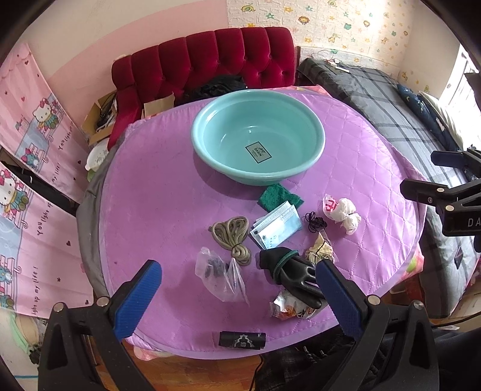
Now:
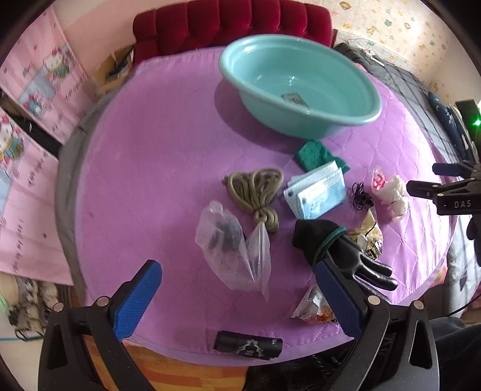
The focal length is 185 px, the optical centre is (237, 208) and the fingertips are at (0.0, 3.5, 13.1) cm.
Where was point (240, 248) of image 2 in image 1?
[224, 275]
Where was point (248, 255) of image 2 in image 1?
[229, 279]
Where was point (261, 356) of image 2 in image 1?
[252, 346]
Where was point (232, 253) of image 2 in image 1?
[221, 278]
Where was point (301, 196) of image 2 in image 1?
[261, 234]
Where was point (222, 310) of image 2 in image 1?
[221, 317]
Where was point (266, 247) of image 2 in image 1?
[239, 272]
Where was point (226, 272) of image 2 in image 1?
[219, 291]
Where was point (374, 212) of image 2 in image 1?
[323, 233]
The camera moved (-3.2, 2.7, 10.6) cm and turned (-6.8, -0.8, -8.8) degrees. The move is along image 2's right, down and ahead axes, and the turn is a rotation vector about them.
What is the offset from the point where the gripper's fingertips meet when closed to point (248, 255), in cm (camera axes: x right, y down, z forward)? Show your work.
In image 1: (229, 279)
Lens distortion: small
With the camera's turn undone = (229, 279) rotated by (6.8, 0.8, 8.8) degrees = (223, 253)
Shift in x = 223 − 248 = -25 px
Pixels from centre = 223 − 237 = -14 px
Depth = (focal length × move right − pixels from centre × move ahead) ÷ shift = (185 × (-3.2) − (-14) × 10.6) ÷ (-25) = (-592 − (-148.4)) ÷ (-25) = -443.6 ÷ (-25) = 17.7 cm
Right of the camera = (x − centre x) × depth ÷ focal length = (248 − 237) × 17.7 ÷ 185 = 1.1 cm
Down from the camera = (y − centre y) × depth ÷ focal length = (255 − 208) × 17.7 ÷ 185 = 4.5 cm
From the fingertips = (right, down, depth) − fingertips = (1.1, 4.5, 17.7) − (0.0, 3.5, 13.1) = (1.1, 1.0, 4.6) cm
Between the fingers? no
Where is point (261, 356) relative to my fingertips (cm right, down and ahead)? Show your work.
In image 1: (252, 346)
Lens distortion: too large to triangulate
Depth ≈ 16.7 cm
Right of the camera ≈ 2.8 cm
Down from the camera ≈ 17.6 cm
From the fingertips = (right, down, depth) − fingertips = (2.8, 17.6, 16.7) − (0.0, 3.5, 13.1) = (2.8, 14.1, 3.6) cm
Between the fingers? no
